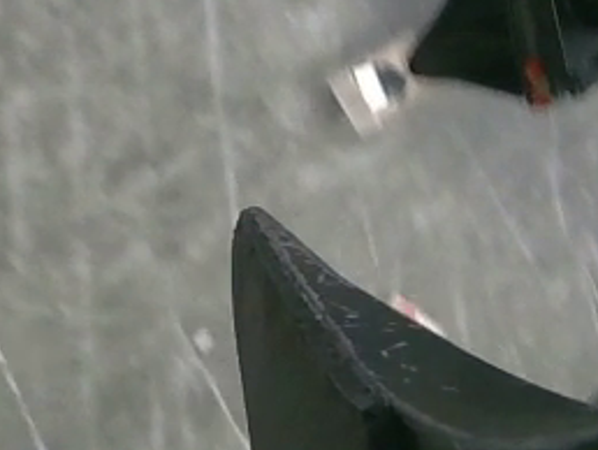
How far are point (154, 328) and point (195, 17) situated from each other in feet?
0.490

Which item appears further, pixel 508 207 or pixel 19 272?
pixel 508 207

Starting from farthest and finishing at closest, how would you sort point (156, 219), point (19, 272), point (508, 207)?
point (508, 207) > point (156, 219) > point (19, 272)

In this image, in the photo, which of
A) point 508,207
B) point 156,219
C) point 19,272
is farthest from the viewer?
point 508,207

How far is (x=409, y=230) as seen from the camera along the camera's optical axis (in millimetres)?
479

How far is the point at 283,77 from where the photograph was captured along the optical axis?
45.2 centimetres

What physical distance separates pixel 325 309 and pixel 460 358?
0.016 metres

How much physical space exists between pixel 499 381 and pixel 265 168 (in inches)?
13.87

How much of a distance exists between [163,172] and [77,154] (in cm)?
4.1

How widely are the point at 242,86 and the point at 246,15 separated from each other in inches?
1.54

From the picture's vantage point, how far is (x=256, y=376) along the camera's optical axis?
124 mm

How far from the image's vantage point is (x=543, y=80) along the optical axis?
0.373 meters

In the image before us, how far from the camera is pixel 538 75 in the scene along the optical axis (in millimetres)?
374

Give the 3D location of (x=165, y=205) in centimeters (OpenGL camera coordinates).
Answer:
(-5.9, 0.9, -39.9)

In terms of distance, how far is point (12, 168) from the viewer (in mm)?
359

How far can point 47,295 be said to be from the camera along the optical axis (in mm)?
359

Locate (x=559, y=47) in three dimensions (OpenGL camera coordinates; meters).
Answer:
(0.097, 0.068, -0.360)

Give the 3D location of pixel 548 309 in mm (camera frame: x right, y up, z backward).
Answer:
(130, -43, -527)

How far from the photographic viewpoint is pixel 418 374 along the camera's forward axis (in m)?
0.086

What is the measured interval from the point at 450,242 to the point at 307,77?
0.114m

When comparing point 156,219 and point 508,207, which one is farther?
point 508,207

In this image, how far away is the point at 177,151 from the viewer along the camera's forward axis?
1.336 feet
